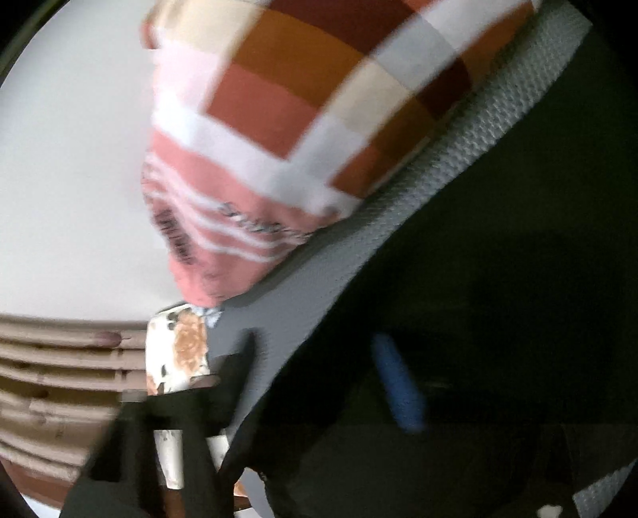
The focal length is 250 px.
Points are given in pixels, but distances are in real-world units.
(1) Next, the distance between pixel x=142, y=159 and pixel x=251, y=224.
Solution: approx. 252 mm
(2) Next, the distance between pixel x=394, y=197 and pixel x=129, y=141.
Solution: approx. 317 mm
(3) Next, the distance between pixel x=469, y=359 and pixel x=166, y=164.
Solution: approx. 196 mm
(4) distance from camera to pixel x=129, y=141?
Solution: approx. 209 mm
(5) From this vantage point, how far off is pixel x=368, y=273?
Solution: approx. 137 mm
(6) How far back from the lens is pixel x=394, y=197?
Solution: approx. 133 mm
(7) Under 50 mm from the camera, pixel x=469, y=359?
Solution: no
